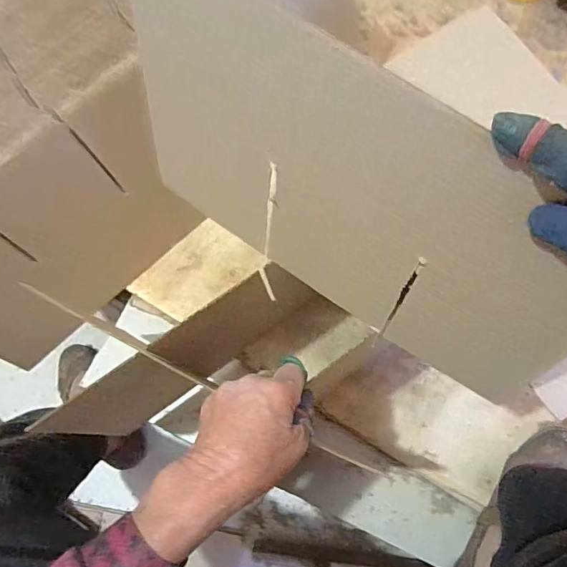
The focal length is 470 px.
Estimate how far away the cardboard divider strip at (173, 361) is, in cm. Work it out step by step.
Edges: (64, 434), (296, 277)
Physical span ~ 26.7 cm
Apparent span = sqrt((296 - 64)**2 + (434 - 277)**2) = 280 px
Distance from the camera = focal length * physical span / apparent span = 470 * 26.7 / 280 = 44.8 cm
